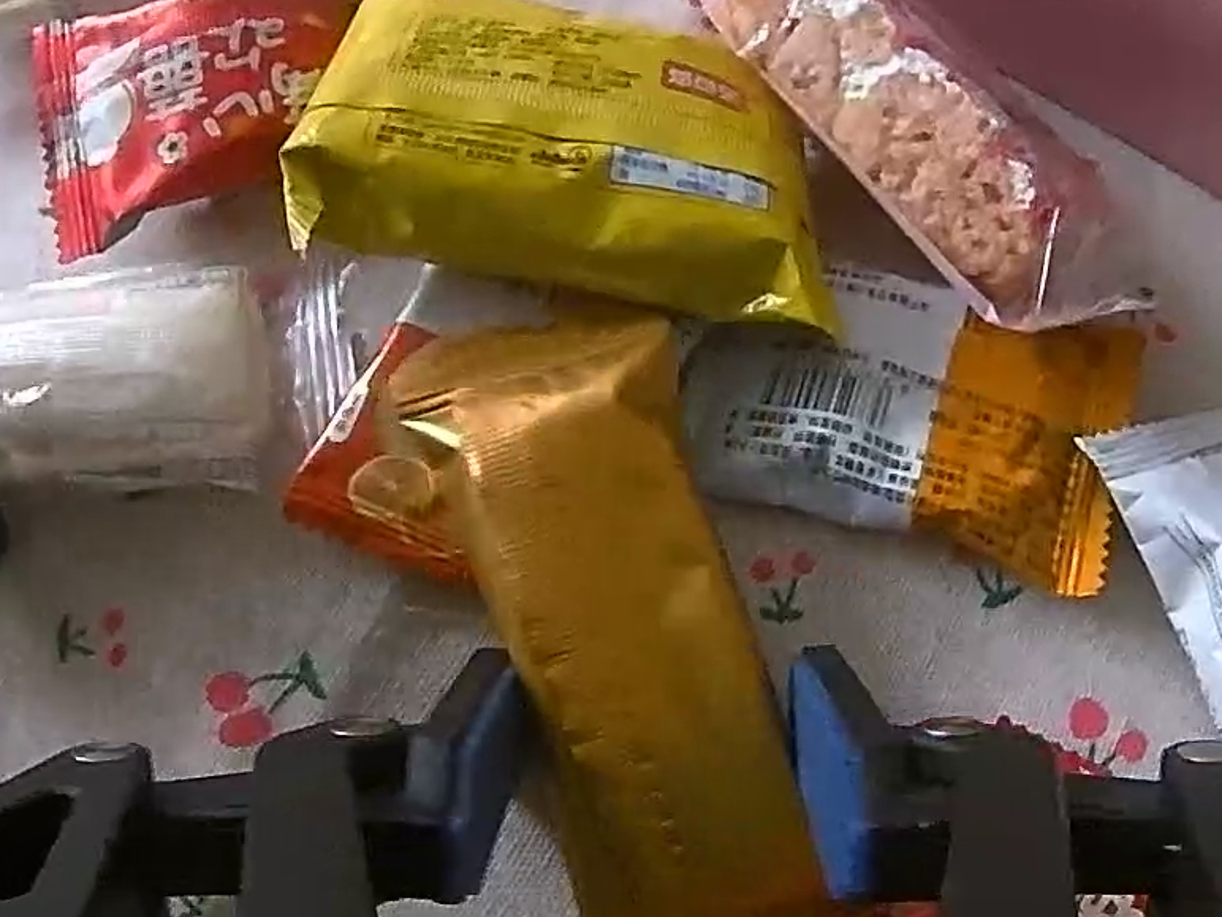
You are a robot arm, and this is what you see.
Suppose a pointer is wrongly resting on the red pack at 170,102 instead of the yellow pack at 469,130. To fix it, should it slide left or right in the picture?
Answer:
right
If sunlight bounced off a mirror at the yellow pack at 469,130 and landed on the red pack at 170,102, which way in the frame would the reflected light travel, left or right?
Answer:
left
